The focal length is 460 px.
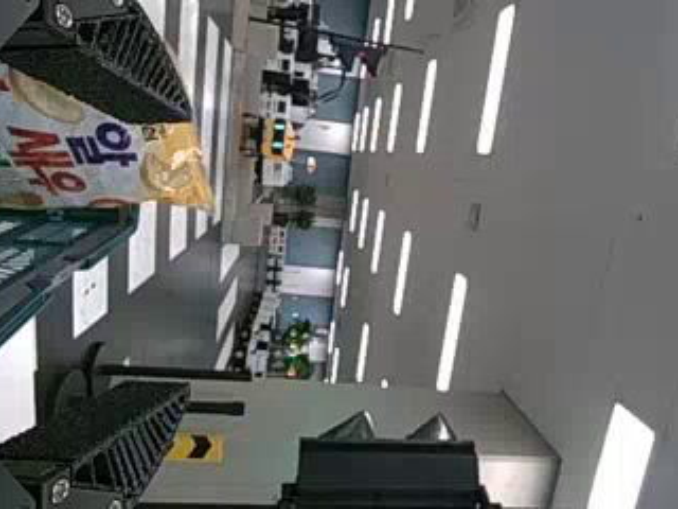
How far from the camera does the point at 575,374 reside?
252.0cm

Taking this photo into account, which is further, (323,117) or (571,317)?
(323,117)

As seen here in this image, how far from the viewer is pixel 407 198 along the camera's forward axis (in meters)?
6.844

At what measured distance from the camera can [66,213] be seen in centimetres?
51.3

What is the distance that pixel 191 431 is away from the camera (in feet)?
8.265

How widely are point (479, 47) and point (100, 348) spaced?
4207 mm

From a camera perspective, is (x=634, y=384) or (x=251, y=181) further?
(x=251, y=181)

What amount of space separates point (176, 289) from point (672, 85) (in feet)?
13.195

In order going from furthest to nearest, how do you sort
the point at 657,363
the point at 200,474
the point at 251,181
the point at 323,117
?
the point at 323,117, the point at 251,181, the point at 200,474, the point at 657,363

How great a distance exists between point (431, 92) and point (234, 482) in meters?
5.309

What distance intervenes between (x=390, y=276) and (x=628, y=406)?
5356 millimetres

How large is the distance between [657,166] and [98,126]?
2375 mm

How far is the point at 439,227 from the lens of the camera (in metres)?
5.254

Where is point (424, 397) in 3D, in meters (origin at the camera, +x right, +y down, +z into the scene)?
(0.599, 0.995, 3.168)

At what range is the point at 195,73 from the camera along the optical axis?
13.830 feet

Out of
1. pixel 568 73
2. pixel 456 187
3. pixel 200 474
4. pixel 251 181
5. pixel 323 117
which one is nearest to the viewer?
pixel 200 474

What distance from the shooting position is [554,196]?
290.2 cm

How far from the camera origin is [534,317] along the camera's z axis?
2.999 meters

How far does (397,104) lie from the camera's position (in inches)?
322.57

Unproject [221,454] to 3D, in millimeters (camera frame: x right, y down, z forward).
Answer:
(-606, 1040, 2407)

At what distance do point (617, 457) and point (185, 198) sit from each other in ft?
8.044

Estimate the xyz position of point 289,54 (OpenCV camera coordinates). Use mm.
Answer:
(-906, -3689, 8461)
